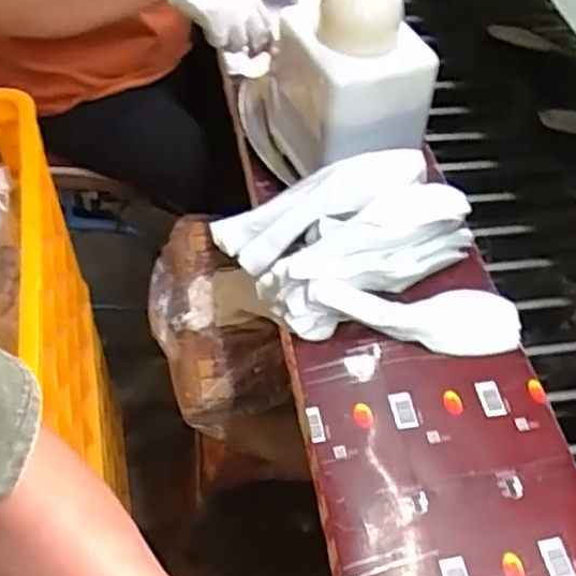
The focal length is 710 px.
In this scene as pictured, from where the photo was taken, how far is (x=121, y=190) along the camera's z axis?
133.0cm

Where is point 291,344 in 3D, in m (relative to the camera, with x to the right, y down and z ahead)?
(0.005, 0.062, 0.754)

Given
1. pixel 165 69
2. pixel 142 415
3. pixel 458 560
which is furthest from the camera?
pixel 142 415

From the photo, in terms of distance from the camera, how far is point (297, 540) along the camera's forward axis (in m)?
1.23

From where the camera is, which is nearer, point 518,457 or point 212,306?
point 518,457

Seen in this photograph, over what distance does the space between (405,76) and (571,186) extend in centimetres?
44.3

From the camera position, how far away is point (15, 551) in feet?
1.28

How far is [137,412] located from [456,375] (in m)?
1.02

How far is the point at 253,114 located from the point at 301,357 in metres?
0.45

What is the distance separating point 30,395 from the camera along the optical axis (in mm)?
426

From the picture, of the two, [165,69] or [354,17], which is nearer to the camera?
[354,17]

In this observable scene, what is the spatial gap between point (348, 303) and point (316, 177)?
17.7cm

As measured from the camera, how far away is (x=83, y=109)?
120.5cm

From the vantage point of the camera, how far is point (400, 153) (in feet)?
2.72

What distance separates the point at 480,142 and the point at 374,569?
0.71 m

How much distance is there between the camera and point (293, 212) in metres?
0.83

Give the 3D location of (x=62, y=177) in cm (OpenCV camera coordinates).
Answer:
(-38.2, -18.2, 128.3)

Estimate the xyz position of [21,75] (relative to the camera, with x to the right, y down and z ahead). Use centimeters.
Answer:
(-40.4, -31.9, 117.3)

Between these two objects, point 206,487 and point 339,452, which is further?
point 206,487

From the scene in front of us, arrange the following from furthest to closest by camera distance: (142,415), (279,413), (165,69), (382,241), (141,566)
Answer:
(142,415), (165,69), (279,413), (382,241), (141,566)

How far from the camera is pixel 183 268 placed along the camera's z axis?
1090 mm

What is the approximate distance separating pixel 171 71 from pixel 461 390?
794 millimetres

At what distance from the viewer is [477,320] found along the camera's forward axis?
76.0 cm
